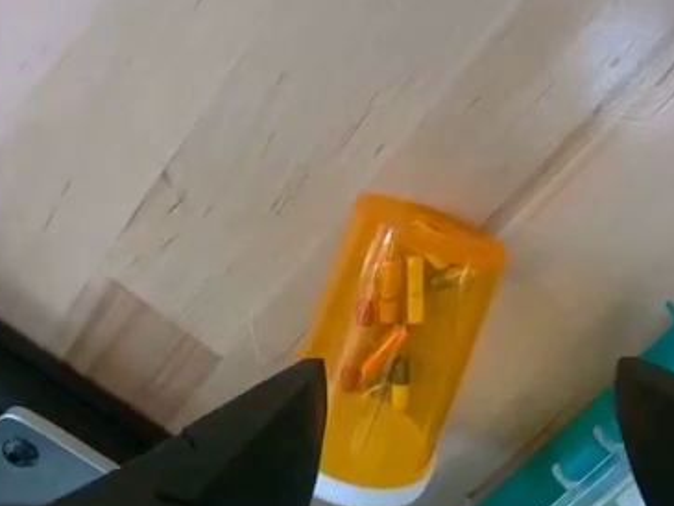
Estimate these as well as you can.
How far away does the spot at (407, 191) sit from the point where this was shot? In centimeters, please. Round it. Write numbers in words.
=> Sixteen centimetres.
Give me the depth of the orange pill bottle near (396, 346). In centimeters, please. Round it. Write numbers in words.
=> Sixteen centimetres.
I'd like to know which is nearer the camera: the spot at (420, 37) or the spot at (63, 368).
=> The spot at (420, 37).
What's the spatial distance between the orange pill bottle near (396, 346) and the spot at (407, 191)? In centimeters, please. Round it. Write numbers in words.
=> Four centimetres.
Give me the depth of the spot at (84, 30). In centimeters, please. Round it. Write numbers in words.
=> Sixteen centimetres.
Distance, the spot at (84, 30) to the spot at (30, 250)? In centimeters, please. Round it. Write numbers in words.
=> Six centimetres.
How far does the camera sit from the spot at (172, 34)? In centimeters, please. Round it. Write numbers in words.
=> Sixteen centimetres.
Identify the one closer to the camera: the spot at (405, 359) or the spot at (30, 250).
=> The spot at (405, 359).
